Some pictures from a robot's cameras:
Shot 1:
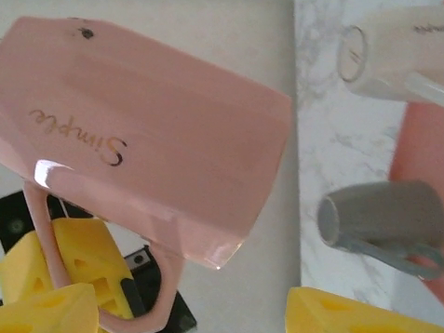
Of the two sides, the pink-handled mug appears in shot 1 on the left.
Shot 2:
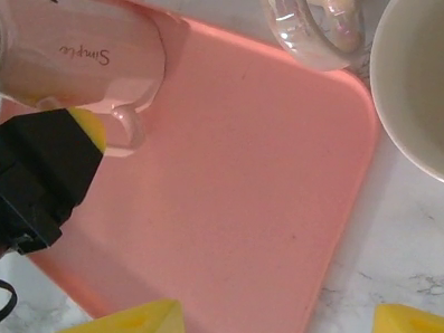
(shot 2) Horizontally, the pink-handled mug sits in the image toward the left.
